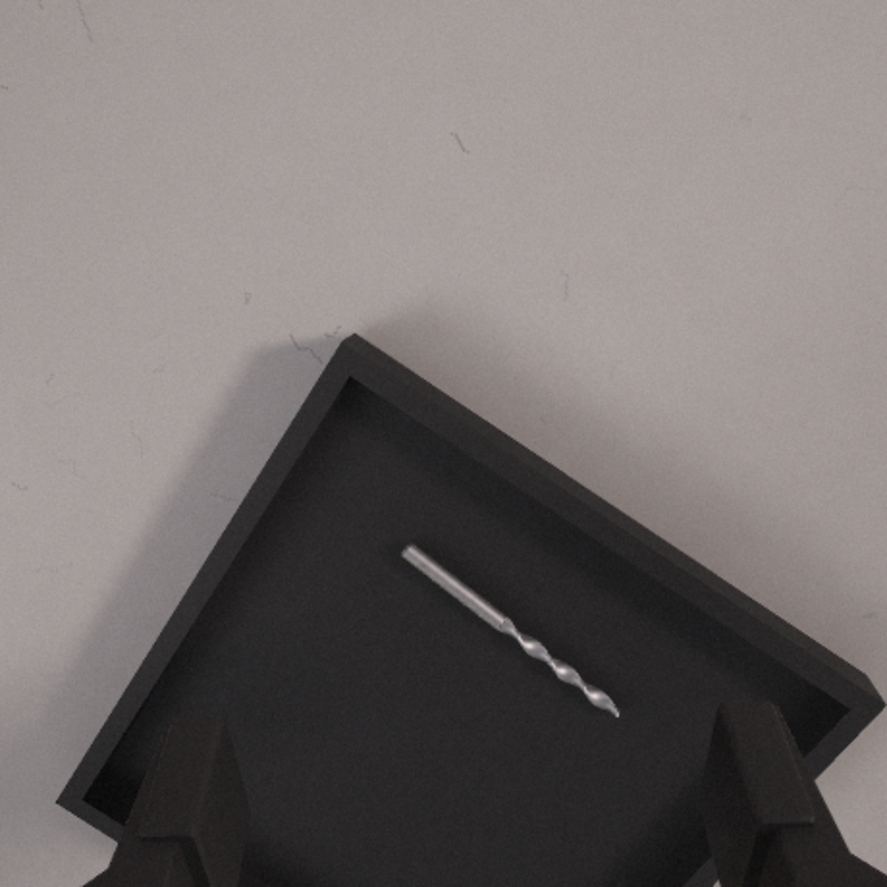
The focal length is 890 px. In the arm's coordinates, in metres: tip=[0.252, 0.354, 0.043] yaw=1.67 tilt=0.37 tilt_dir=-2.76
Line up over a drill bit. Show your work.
Drill bit: pixel (502, 623)
Where the gripper would land: (491, 619)
Offset right in the picture ~ 0.002 m
Offset up in the picture ~ -0.001 m
Picture right, in the arm's axes = (cos(yaw), sin(yaw)) = (cos(1.67), sin(1.67)) = (-0.099, 0.995)
Picture up, in the arm's axes = (-sin(yaw), cos(yaw)) = (-0.995, -0.099)
Move = offset right * picture right + offset up * picture up = 0.002 * (-0.099, 0.995) + (-0.001) * (-0.995, -0.099) = (0.001, 0.002) m
New position = tip + move = (0.252, 0.354) + (0.001, 0.002) = (0.253, 0.356) m
Distance to move = sqrt(0.001**2 + 0.002**2) = 0.002 m
Lined up already (within 0.02 m)? 0.002 < 0.02, so yes
